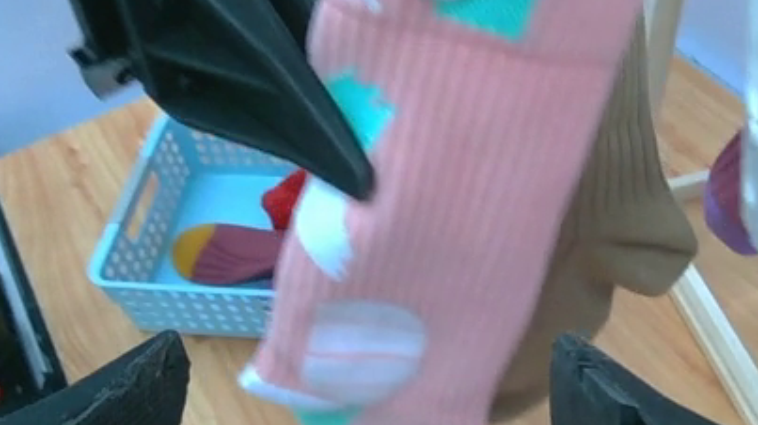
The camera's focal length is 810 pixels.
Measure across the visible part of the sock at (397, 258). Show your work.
True size ≈ 7.8 cm
Opposite edges: (287, 237), (540, 285)
Apparent size = √((540 - 287)² + (285 - 237)²) = 258 px
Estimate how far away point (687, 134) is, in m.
0.810
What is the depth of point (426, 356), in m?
0.263
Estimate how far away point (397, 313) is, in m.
0.251
